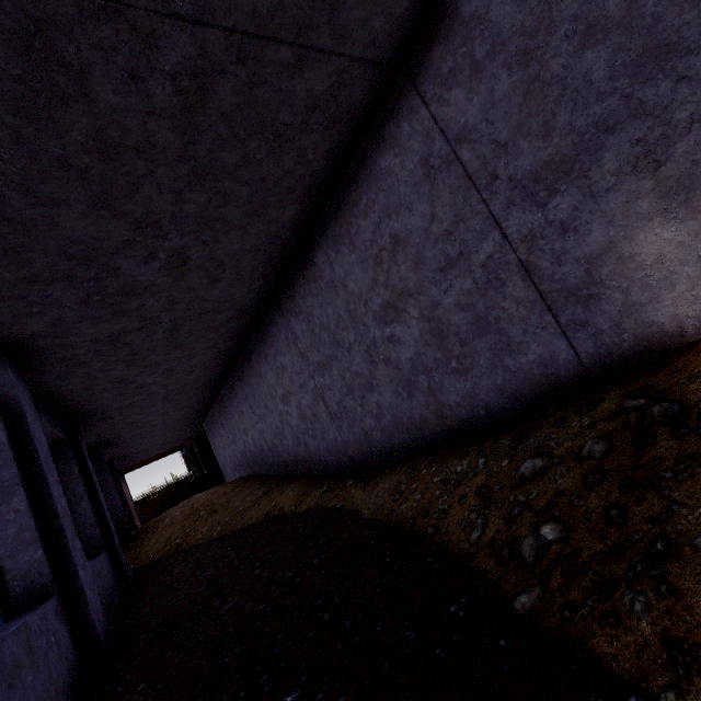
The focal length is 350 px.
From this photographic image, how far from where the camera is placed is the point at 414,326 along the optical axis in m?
3.78

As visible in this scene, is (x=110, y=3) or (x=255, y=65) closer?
(x=110, y=3)

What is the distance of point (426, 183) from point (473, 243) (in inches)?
28.3

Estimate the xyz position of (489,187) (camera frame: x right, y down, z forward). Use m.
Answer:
(1.08, -1.26, 2.72)

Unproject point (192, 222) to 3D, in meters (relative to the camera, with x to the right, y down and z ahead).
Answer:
(-1.60, -1.29, 3.53)

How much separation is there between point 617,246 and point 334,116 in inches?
97.9

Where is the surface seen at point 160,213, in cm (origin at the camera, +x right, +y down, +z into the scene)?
(-175, -126, 322)

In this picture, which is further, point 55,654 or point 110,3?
point 55,654

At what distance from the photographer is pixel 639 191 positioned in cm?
205

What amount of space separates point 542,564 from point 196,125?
350 centimetres

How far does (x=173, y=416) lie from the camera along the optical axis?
11578 millimetres

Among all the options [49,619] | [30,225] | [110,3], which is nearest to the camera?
[110,3]

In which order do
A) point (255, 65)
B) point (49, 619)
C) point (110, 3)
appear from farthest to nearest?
1. point (49, 619)
2. point (255, 65)
3. point (110, 3)

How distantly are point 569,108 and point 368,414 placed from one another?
386cm

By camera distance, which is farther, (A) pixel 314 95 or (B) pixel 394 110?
(B) pixel 394 110

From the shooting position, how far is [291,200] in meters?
3.95

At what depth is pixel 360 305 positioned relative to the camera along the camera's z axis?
4.39 meters

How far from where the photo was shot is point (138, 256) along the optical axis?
143 inches

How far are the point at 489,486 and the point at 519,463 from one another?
293 millimetres

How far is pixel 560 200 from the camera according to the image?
2373 mm

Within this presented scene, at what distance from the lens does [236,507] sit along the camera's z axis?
27.3 ft

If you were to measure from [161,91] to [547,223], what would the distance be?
274cm

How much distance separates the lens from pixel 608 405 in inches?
85.5
